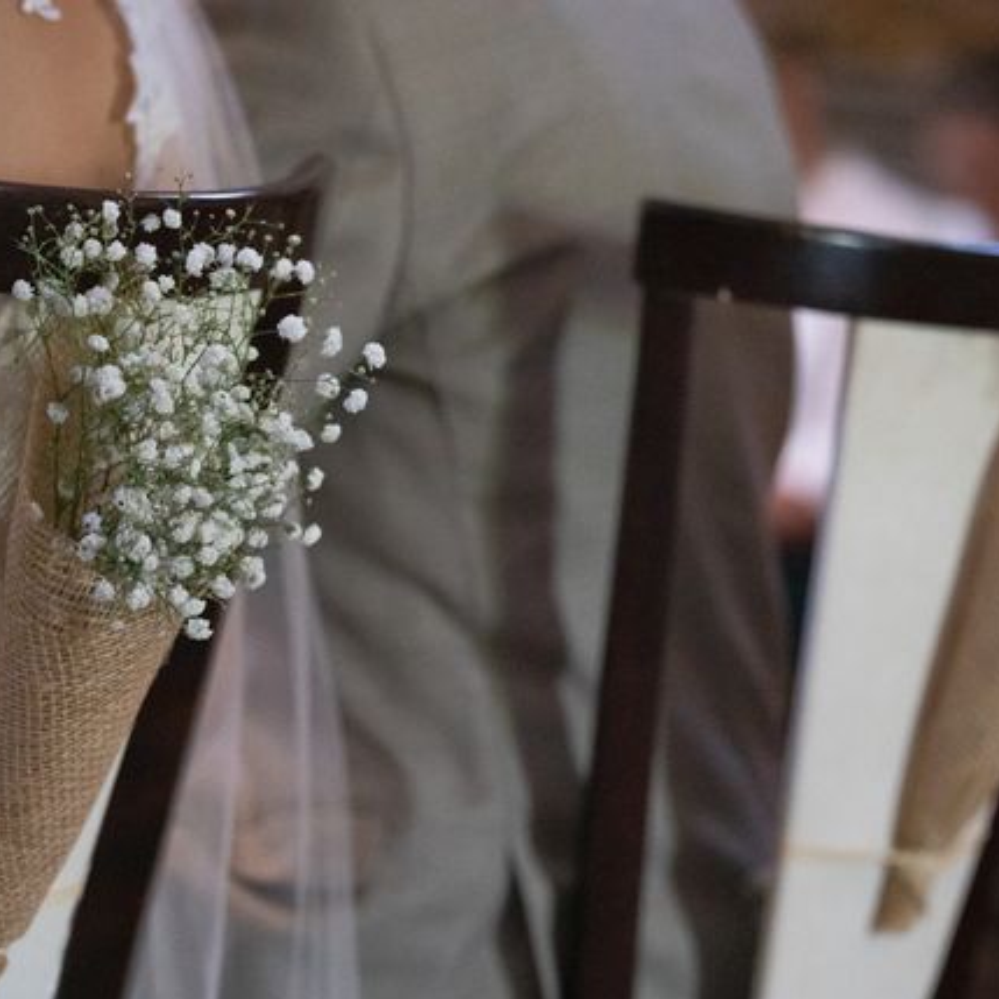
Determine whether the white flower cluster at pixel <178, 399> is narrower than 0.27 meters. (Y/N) Y.
